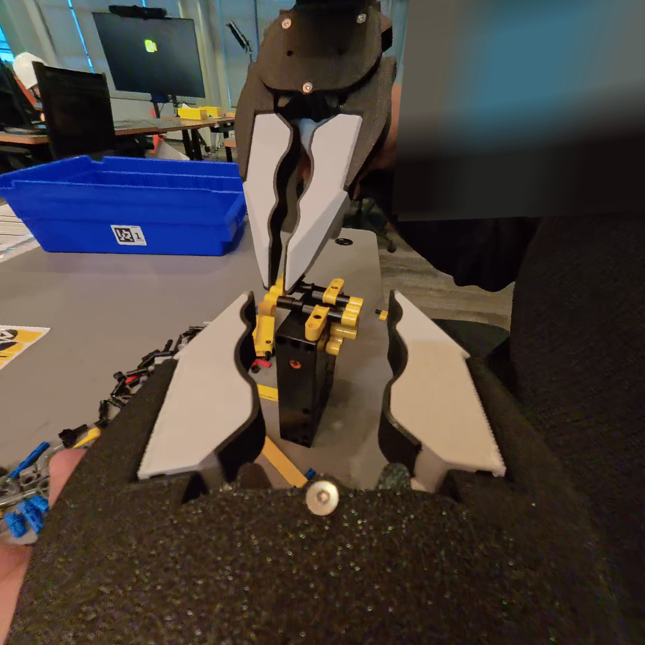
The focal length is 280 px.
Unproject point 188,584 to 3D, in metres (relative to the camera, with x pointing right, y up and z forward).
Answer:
(-0.020, -0.039, 0.042)

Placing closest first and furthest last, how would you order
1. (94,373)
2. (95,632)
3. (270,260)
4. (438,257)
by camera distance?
(95,632), (270,260), (94,373), (438,257)

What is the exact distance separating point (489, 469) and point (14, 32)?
8389 mm

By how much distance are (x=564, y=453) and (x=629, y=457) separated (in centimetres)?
3.1

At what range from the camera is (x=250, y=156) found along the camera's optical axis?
6.46 inches

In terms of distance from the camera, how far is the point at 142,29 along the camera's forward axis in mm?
4156

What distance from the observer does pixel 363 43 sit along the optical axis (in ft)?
0.48

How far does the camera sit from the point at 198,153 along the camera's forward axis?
370.7 centimetres

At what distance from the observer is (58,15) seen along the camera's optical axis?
4692 mm

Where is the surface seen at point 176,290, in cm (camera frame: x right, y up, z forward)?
(-19.1, 4.3, 36.3)

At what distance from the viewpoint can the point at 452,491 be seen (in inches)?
2.33

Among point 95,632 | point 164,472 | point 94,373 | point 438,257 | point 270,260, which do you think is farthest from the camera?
point 438,257

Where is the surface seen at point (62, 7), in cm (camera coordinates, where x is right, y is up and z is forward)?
(-438.1, 531.3, 464.8)

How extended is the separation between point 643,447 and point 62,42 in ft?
27.59

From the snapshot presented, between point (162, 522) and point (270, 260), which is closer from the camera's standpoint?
point (162, 522)

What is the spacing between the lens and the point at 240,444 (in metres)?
0.07

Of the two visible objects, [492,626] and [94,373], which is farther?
[94,373]

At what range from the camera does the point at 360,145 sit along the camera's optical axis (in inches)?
5.85

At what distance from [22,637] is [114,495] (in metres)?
0.02

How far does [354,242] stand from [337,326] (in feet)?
1.30

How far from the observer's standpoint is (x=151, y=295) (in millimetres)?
352

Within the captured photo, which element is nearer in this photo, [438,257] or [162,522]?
[162,522]

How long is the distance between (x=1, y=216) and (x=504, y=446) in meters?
0.83
